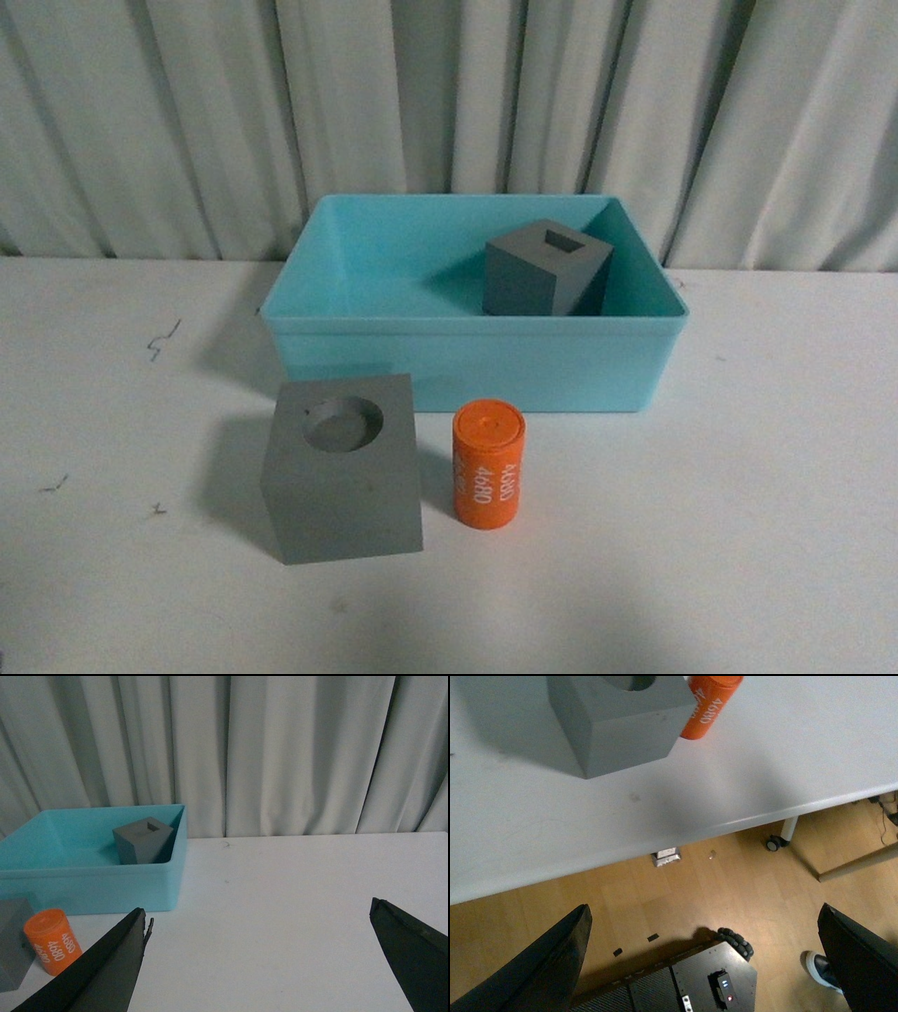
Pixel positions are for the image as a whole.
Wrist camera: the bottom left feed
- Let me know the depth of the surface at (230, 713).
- It's about 21 in away.
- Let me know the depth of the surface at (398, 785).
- It's about 25 in away.
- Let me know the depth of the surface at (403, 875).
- It's about 23 in away.
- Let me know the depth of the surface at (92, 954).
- It's about 3 in away.
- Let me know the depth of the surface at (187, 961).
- It's about 16 in away.
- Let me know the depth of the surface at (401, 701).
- It's about 21 in away.
